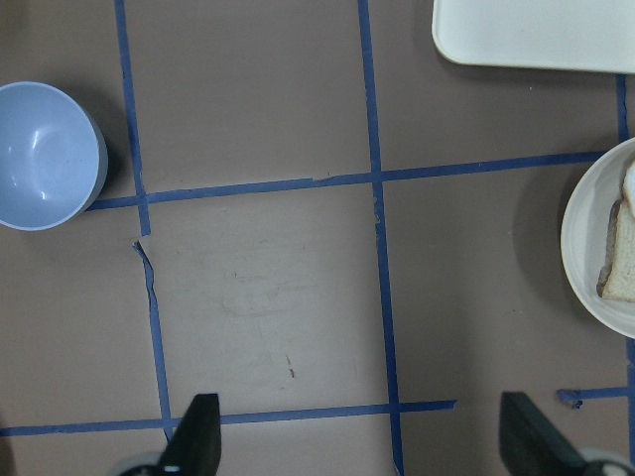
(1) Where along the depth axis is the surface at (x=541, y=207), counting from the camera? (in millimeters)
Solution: approximately 453 millimeters
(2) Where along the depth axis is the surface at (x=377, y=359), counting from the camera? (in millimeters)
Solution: approximately 472 millimeters
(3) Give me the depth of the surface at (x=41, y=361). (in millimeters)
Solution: approximately 487 millimeters
